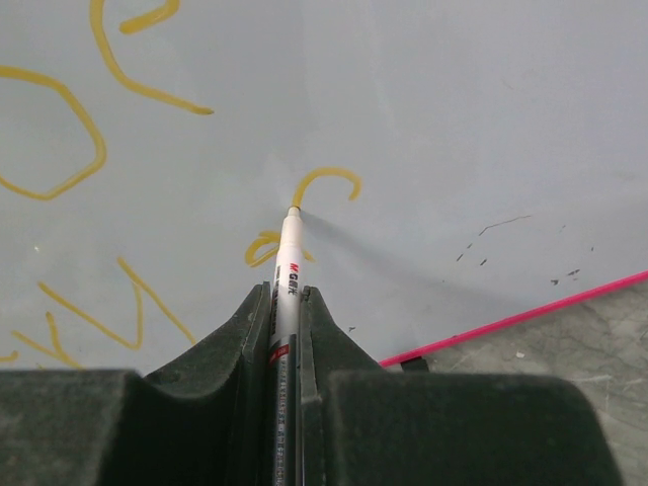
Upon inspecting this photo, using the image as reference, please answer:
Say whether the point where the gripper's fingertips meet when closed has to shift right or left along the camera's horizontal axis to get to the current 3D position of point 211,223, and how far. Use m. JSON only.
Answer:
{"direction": "left", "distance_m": 0.035}

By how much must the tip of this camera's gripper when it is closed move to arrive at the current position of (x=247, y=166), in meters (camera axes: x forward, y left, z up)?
(0.024, 0.018, 0.048)

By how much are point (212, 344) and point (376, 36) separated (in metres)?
0.120

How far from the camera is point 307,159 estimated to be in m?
0.175

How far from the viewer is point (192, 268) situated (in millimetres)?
194

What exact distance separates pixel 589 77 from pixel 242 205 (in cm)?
14.4

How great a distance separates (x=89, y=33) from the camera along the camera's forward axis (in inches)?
5.47

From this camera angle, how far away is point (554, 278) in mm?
226

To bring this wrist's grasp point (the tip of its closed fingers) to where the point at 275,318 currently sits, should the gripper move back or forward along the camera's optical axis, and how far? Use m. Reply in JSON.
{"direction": "back", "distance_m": 0.026}

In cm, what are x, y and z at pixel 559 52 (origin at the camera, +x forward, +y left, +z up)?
(16.5, -8.7, 7.0)

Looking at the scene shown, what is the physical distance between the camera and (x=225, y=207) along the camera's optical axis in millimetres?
180

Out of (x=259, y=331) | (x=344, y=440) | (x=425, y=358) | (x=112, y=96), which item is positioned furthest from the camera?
(x=425, y=358)

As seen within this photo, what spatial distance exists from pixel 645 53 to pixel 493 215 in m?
0.081

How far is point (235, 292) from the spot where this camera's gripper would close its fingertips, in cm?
6.4

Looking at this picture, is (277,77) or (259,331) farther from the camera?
(277,77)

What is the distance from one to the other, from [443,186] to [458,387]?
16.3 centimetres

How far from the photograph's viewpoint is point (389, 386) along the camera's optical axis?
0.112 feet

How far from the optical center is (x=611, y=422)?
243 mm

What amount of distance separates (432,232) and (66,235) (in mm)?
158

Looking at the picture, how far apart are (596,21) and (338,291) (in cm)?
14.7

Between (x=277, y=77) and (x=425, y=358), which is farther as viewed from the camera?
(x=425, y=358)

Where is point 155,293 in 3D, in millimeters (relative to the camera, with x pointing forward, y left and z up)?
(200, 79, -23)

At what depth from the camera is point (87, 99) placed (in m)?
0.149

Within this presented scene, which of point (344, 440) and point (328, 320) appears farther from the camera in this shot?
point (328, 320)

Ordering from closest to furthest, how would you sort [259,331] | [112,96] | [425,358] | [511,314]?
[259,331] < [112,96] < [511,314] < [425,358]

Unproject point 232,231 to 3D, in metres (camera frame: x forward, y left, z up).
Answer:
(0.186, 0.039, 0.005)

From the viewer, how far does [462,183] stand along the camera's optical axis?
0.189m
